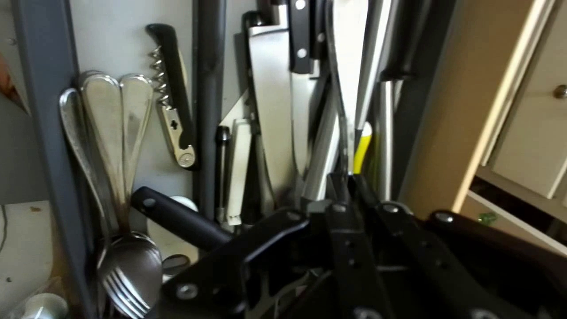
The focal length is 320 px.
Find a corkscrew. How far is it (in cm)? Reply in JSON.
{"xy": [170, 89], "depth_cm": 26.5}
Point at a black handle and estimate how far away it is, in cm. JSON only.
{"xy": [174, 216], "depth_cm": 29.6}
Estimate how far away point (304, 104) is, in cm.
30.6
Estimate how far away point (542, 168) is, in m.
0.789
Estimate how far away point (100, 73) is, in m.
0.245
